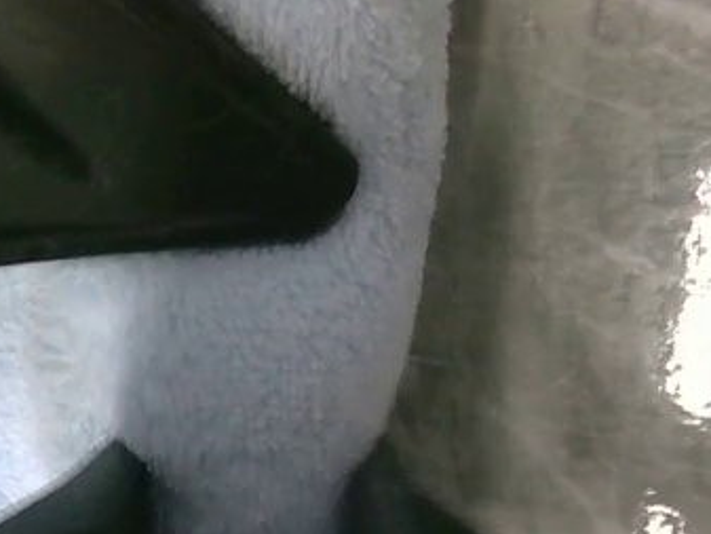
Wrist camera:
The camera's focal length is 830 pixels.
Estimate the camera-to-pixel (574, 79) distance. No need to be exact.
5 in

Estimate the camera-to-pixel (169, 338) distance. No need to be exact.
5 in

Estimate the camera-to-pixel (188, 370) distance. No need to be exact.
5 in

